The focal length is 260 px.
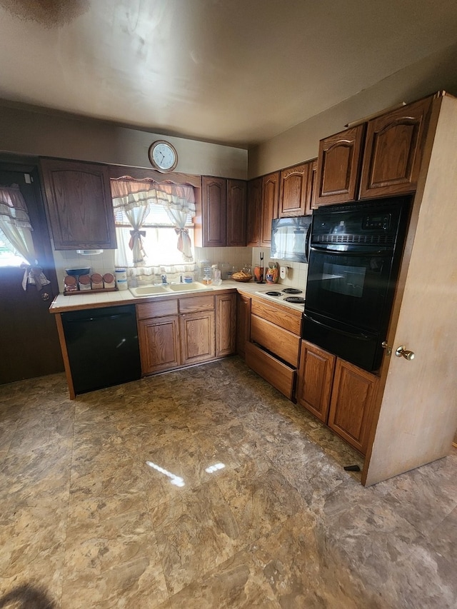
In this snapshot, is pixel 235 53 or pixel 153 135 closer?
pixel 235 53

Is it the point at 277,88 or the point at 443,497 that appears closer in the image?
the point at 443,497

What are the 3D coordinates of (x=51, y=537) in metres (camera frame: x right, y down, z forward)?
(-0.90, 1.19, 1.34)

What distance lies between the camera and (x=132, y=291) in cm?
288

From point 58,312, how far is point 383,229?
99.3 inches

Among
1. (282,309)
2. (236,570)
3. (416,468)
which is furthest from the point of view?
(282,309)

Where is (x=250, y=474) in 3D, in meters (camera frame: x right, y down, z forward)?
(0.14, 1.11, 1.72)

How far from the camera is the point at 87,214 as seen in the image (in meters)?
2.60

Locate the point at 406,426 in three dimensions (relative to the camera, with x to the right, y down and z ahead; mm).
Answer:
(1096, 751, 1615)

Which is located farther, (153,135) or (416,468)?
(153,135)

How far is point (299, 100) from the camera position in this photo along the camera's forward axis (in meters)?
2.10

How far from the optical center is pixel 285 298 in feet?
8.41

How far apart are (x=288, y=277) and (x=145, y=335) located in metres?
1.76

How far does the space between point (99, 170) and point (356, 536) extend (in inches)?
134

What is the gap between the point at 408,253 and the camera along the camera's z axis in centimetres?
125

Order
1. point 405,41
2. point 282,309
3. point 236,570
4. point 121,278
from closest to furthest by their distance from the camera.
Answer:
point 236,570 < point 405,41 < point 282,309 < point 121,278

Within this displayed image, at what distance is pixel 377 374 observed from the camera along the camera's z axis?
1.66 meters

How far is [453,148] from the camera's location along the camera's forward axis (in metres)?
1.18

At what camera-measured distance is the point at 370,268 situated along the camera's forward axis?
1.57 metres

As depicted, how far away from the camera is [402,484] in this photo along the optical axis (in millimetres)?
1664

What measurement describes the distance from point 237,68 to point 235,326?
239 centimetres

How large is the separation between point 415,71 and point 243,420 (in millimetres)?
2703

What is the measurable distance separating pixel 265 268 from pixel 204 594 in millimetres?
2975
